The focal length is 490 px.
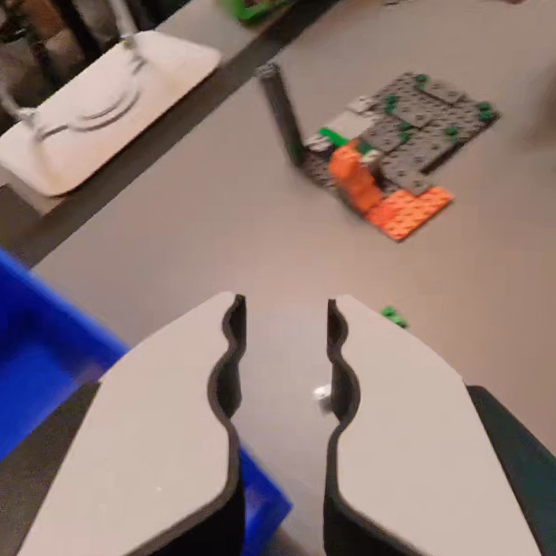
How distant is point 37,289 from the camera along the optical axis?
0.812ft

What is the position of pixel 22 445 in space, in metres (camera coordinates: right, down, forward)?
(-0.041, 0.028, 0.077)

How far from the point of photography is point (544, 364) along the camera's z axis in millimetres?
249

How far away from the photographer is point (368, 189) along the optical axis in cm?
34.0

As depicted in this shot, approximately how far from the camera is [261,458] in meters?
0.26

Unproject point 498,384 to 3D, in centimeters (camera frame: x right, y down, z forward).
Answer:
(11.7, 5.8, 24.9)

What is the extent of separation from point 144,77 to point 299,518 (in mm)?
477

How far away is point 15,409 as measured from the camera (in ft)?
1.09

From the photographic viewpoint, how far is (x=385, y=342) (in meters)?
0.10

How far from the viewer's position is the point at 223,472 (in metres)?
0.07

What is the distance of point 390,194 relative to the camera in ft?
1.15

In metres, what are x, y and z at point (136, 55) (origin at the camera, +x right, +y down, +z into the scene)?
(-0.150, -0.233, 0.562)

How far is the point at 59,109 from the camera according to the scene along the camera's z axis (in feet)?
1.82
